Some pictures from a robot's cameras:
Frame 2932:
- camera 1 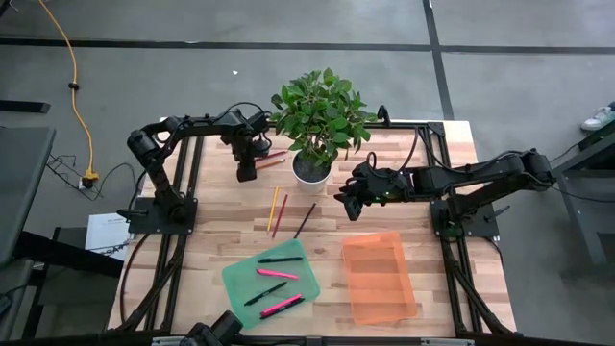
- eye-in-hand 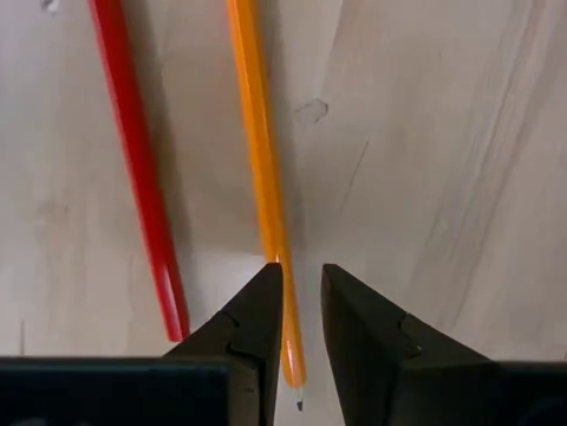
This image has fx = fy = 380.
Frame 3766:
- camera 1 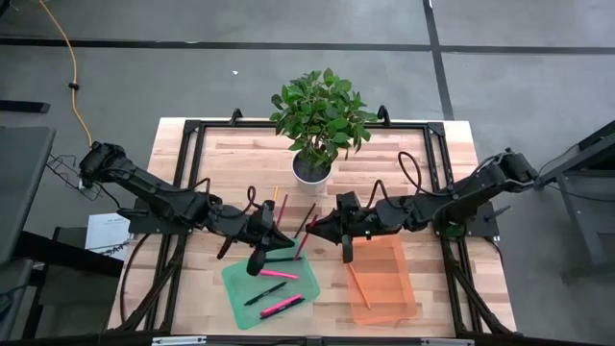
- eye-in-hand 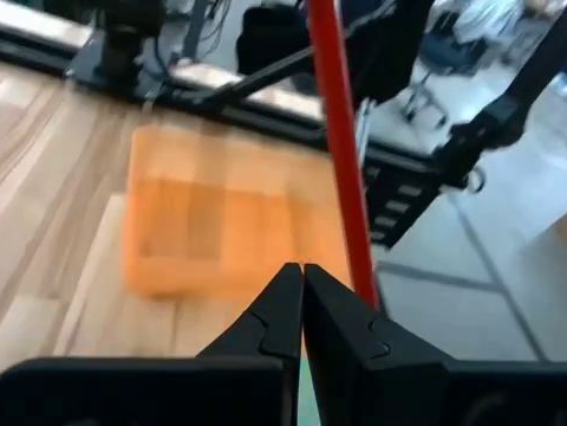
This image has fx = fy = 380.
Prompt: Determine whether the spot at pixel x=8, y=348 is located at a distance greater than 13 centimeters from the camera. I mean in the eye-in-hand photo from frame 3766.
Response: Yes.

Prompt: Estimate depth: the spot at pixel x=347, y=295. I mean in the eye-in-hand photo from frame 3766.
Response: About 8.4 centimeters.

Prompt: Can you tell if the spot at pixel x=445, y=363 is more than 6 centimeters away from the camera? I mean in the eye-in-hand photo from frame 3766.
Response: No.

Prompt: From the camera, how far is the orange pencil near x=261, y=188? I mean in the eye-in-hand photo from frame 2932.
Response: About 11.0 centimeters.

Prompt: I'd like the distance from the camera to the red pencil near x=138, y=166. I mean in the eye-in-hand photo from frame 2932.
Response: About 10.2 centimeters.

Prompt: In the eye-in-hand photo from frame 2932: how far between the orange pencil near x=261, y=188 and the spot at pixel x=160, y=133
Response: About 3.2 centimeters.

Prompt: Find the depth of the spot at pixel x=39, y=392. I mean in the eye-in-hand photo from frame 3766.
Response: About 3.5 centimeters.

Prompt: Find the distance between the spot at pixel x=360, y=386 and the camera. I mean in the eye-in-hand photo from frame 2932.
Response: About 7.4 centimeters.

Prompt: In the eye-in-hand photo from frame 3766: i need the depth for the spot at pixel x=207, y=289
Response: About 37.0 centimeters.

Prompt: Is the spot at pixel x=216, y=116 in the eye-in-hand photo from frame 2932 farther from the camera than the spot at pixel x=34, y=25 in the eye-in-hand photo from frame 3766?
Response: No.

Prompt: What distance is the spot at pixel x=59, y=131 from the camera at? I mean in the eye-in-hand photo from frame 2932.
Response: About 9.9 centimeters.

